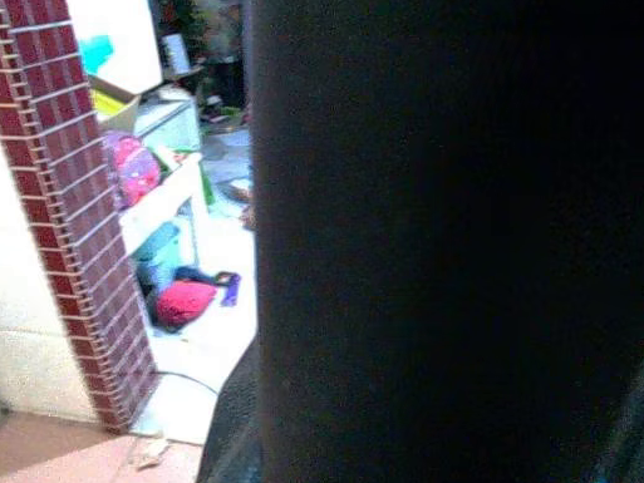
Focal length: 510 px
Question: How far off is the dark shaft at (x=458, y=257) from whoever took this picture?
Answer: 6.4 centimeters

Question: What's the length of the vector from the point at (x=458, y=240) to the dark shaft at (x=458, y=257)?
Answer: 0.2 centimeters

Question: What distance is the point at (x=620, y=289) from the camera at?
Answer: 6.4 centimeters

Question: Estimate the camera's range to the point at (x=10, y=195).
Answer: 83.5 centimeters

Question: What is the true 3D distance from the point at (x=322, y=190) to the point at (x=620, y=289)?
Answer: 3.9 centimeters

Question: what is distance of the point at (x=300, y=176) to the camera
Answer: 6.4 centimeters

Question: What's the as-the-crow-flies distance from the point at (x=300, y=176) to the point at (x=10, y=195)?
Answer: 93.0 centimeters

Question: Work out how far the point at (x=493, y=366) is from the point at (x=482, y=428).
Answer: 0.9 centimeters

